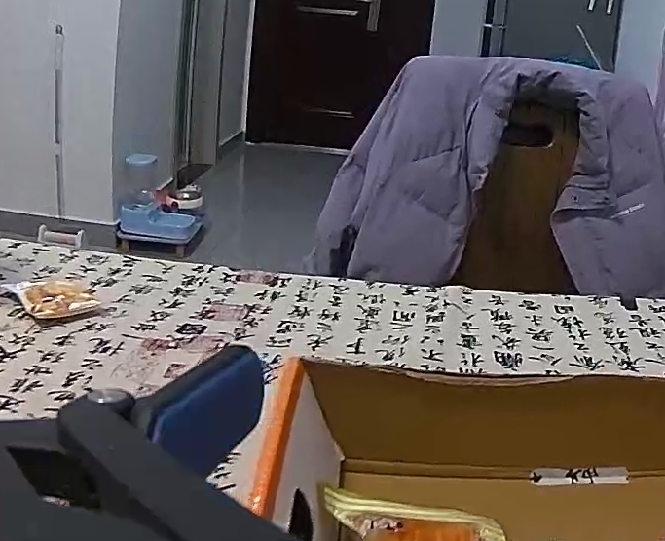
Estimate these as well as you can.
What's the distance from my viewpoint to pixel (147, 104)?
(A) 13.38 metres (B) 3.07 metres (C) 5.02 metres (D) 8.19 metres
B
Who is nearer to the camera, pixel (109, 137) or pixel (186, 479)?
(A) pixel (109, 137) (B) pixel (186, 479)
B
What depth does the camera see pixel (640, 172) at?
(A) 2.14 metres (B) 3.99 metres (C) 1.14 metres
C
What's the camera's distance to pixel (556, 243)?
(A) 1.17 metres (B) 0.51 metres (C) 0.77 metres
A
